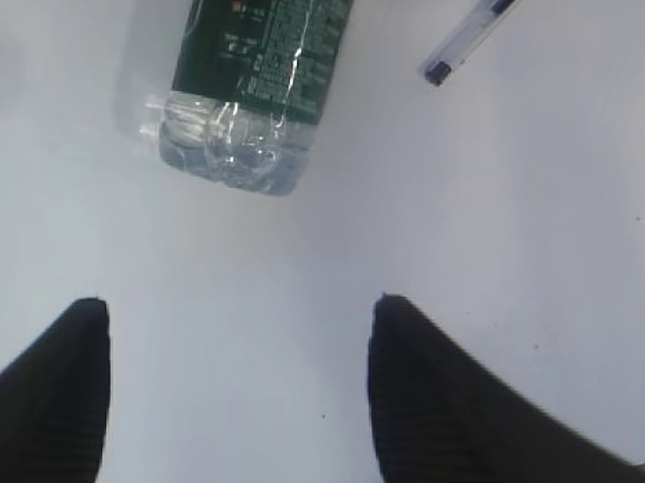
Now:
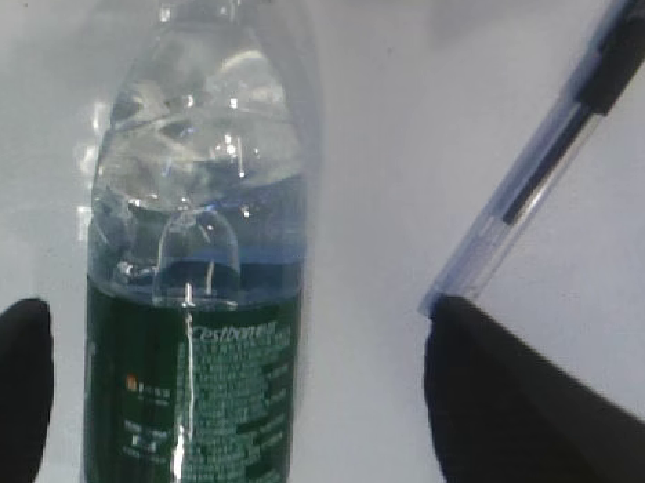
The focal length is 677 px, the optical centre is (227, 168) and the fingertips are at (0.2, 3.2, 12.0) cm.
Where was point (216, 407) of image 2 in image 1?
[293, 31]
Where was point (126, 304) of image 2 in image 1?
out of view
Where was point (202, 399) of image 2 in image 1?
[285, 22]
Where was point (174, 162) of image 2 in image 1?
out of view
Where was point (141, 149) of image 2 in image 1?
out of view
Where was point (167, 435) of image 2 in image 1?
[257, 43]
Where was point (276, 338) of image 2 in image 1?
[338, 4]
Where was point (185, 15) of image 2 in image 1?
out of view
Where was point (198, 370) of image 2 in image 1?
[287, 0]
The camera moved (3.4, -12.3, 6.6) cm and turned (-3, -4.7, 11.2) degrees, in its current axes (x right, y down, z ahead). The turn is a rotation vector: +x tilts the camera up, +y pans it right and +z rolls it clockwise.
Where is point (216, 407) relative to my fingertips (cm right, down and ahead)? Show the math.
Match in image 1: (293, 31)
Lens distortion: small
Without the rotation = (293, 31) rotated by (3, 4.7, -11.2) degrees = (318, -24)
Disparity in y = -24 − 407 = -431 px
Pixels from centre = -24 − 168 = -192 px
Depth = (focal length × move down − pixels from centre × move ahead) / disparity = (677 × (-12.3) − (-192) × 6.6) / (-431) = (-8327.1 − (-1267.2)) / (-431) = -7059.9 / (-431) = 16.4 cm
Right of the camera = (x − centre x) × depth / focal length = (216 − 227) × 16.4 / 677 = -0.3 cm
Down from the camera = (y − centre y) × depth / focal length = (407 − 168) × 16.4 / 677 = 5.8 cm
Offset = (right, down, depth) − fingertips = (-0.3, 5.8, 16.4) − (0.2, 3.2, 12.0) = (-0.5, 2.6, 4.4) cm
Between the fingers? no
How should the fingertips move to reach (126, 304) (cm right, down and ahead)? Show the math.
Match in image 1: out of view, so can't triangulate
Estimated depth ≈ 16.7 cm
Right of the camera = (x − centre x) × depth / focal length = (126 − 227) × 16.7 / 677 = -2.5 cm
Down from the camera = (y − centre y) × depth / focal length = (304 − 168) × 16.7 / 677 = 3.4 cm
Offset = (right, down, depth) − fingertips = (-2.5, 3.4, 16.7) − (0.2, 3.2, 12.0) = (-2.7, 0.2, 4.7) cm
Between the fingers? no
